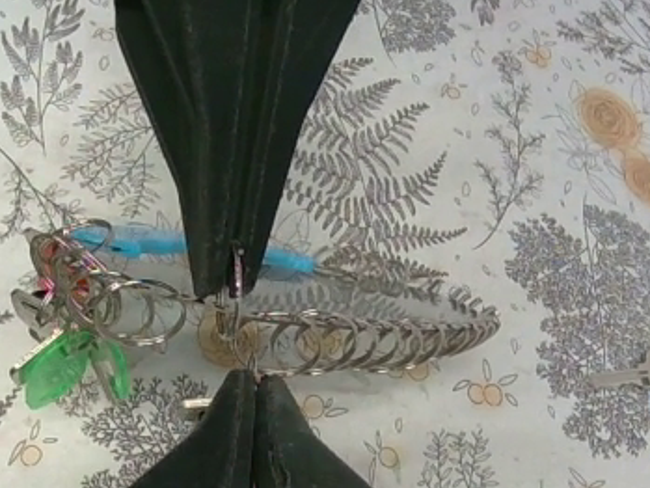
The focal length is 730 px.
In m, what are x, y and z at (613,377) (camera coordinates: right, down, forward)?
(0.131, 0.061, 0.341)

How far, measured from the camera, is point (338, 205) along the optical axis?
34.0cm

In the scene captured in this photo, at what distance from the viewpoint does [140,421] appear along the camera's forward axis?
0.268 metres

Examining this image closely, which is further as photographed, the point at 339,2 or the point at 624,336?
the point at 624,336

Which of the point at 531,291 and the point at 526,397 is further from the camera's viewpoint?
the point at 531,291

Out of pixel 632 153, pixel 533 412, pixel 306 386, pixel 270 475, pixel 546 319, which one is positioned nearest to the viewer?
pixel 270 475

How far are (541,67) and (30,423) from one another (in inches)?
12.75

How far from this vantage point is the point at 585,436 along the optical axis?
32.4cm

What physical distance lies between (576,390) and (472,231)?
0.086 m

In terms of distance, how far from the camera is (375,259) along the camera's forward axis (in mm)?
332

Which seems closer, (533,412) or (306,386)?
(306,386)

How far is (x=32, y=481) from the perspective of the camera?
247 millimetres

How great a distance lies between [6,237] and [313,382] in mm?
138

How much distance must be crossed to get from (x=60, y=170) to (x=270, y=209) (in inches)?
7.01

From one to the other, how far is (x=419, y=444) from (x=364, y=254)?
0.087m

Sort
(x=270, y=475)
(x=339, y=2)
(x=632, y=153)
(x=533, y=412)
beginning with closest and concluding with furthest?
(x=270, y=475)
(x=339, y=2)
(x=533, y=412)
(x=632, y=153)

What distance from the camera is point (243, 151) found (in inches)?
6.00

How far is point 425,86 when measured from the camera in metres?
0.390

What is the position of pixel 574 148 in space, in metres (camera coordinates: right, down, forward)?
(0.130, -0.050, 0.401)

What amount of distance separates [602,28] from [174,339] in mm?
322

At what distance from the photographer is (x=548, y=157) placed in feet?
1.289

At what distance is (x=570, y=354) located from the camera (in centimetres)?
34.1

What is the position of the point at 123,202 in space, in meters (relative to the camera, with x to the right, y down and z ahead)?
(-0.086, -0.018, 0.308)
